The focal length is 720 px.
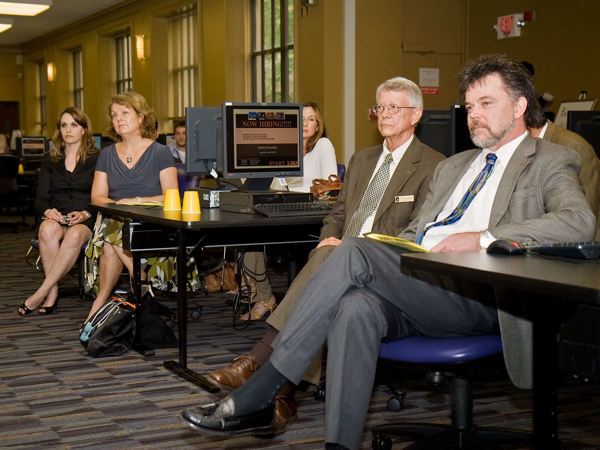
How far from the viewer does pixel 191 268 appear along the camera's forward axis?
4.10 m

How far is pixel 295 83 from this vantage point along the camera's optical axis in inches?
319

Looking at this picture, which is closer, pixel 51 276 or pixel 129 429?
pixel 129 429

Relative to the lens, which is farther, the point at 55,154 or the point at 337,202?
the point at 55,154

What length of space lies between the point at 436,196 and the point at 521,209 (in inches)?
14.9

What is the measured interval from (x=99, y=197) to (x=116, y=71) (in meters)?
10.0

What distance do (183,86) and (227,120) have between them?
26.8 feet

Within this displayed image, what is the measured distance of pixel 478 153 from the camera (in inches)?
92.2

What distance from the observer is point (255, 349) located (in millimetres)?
2586

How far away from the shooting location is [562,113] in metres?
5.71

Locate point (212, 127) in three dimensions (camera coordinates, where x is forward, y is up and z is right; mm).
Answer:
(3631, 494, -441)

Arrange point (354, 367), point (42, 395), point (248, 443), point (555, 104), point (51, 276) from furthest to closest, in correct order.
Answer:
point (555, 104) > point (51, 276) > point (42, 395) > point (248, 443) > point (354, 367)

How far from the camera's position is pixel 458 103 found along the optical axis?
12.5ft

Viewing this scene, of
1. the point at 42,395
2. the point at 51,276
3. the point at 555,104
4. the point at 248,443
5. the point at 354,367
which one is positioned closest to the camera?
the point at 354,367

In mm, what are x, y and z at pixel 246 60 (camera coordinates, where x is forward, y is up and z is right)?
(9500, 2178, -713)

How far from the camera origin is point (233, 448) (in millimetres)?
2287

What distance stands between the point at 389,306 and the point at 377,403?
3.14 feet

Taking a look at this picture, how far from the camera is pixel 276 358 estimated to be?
1.81m

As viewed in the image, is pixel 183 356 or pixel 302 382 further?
pixel 183 356

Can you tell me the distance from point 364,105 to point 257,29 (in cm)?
249

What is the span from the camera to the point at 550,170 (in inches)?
79.1

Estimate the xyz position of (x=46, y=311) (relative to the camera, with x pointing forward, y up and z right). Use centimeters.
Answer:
(444, -53, -157)

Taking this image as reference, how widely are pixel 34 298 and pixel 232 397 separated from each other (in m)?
2.97
